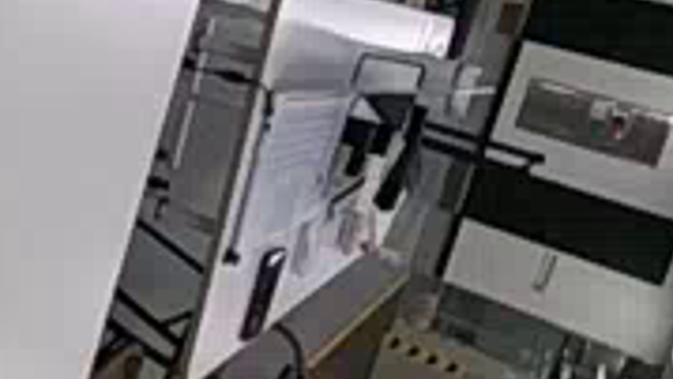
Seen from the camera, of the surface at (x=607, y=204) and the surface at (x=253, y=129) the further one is the surface at (x=607, y=204).
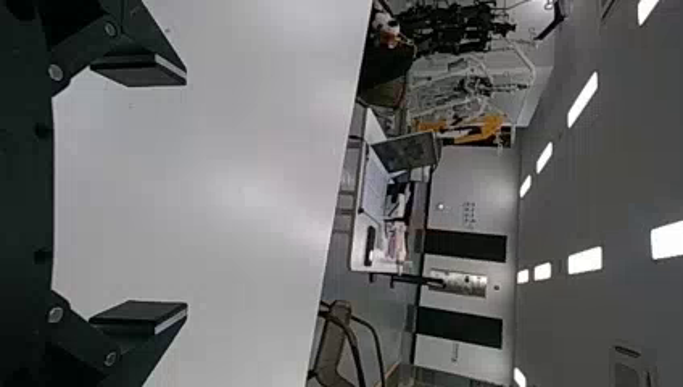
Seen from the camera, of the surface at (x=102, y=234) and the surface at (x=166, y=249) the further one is the surface at (x=166, y=249).
